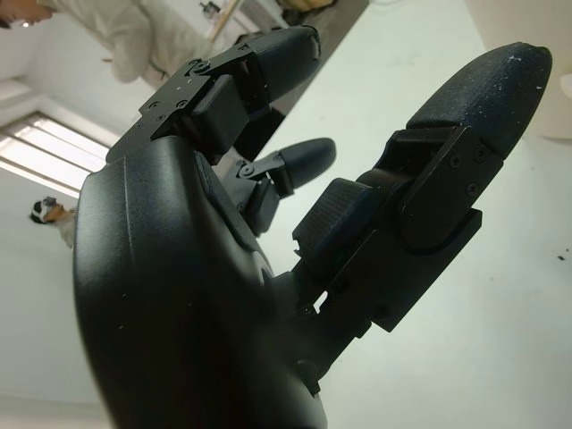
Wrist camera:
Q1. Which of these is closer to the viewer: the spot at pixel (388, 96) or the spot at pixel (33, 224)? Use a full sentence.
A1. Between the spot at pixel (388, 96) and the spot at pixel (33, 224), the one closer to the camera is the spot at pixel (388, 96).

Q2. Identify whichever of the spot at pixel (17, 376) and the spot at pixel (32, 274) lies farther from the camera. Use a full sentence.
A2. Comparing how far the spot at pixel (17, 376) and the spot at pixel (32, 274) are from the camera, the farther is the spot at pixel (32, 274).

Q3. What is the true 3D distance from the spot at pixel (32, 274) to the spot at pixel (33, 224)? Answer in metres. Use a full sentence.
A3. The spot at pixel (32, 274) and the spot at pixel (33, 224) are 0.50 metres apart.

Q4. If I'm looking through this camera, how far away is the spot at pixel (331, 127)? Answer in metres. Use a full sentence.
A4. Looking through the camera, the spot at pixel (331, 127) is about 0.37 metres away.

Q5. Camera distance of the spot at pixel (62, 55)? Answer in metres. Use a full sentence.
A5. The distance between the lens and the spot at pixel (62, 55) is 2.87 metres.

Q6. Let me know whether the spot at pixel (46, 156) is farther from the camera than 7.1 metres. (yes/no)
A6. No

